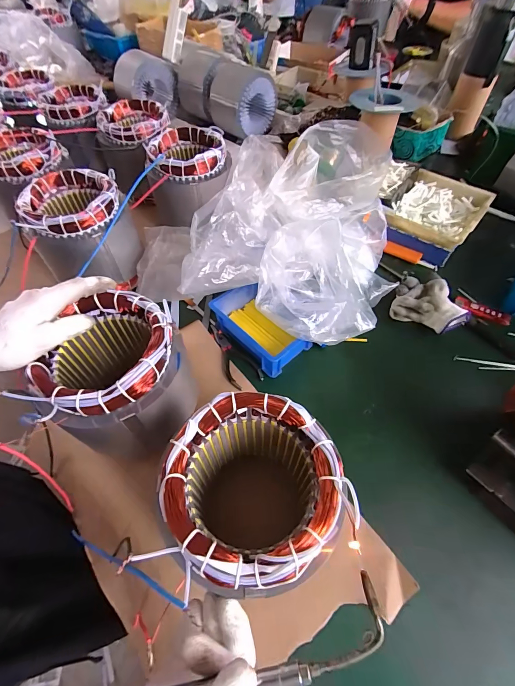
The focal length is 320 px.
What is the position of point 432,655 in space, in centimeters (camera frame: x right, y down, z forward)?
(16.4, 29.2, 30.2)

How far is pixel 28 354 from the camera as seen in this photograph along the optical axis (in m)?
0.296

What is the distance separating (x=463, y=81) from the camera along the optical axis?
84.9cm

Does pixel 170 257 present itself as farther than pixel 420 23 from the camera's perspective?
No

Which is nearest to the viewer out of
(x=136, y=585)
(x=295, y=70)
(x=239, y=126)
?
(x=136, y=585)

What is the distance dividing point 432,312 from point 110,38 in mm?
1633

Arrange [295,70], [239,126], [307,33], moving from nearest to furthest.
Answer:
[239,126], [295,70], [307,33]

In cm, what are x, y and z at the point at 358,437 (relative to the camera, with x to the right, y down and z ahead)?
(13.5, 12.7, 43.2)

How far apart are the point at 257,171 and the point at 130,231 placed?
0.289 meters

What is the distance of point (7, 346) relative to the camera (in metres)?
0.289

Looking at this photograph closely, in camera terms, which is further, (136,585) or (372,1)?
(372,1)

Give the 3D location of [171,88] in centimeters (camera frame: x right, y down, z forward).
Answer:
(-26.0, -77.0, 97.8)

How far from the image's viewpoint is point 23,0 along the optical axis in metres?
1.625

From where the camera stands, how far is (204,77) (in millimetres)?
902

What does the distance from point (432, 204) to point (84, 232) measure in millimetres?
637

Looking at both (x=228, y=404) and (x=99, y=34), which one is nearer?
(x=228, y=404)

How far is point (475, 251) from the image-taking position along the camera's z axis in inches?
27.62

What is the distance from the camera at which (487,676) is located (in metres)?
0.301

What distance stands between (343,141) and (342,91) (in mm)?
645

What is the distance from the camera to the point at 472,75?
0.825 meters

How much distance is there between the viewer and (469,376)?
1.583ft

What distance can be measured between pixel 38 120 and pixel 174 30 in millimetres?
513

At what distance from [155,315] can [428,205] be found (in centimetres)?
59.6
